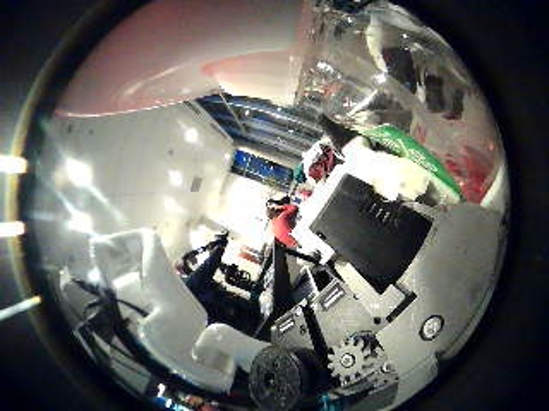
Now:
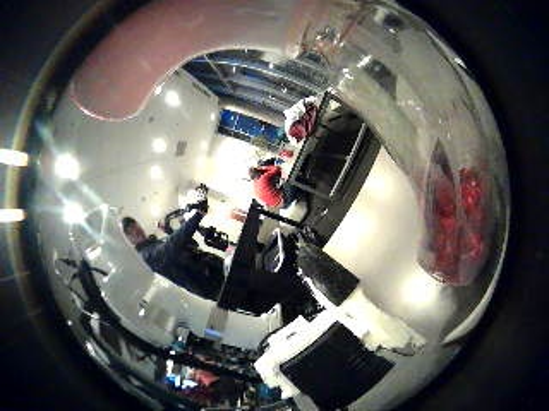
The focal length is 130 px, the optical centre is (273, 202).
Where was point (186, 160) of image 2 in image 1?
[199, 195]
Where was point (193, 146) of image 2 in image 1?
[207, 182]
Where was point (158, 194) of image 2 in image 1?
[169, 226]
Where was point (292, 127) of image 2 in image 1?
[311, 168]
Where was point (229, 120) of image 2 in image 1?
[241, 161]
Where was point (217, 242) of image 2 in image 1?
[238, 281]
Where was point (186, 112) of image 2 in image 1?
[203, 149]
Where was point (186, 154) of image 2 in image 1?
[200, 190]
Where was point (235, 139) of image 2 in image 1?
[247, 178]
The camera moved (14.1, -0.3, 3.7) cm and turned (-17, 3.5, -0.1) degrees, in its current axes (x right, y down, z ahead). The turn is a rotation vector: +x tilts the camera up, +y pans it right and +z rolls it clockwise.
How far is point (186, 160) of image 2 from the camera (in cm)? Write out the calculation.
Same point in image 1: (199, 195)
Lens distortion: too large to triangulate
Depth by eye ≈ 445.4 cm
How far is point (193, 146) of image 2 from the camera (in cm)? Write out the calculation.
Same point in image 1: (207, 182)
Lens distortion: too large to triangulate
Depth by eye ≈ 455.1 cm
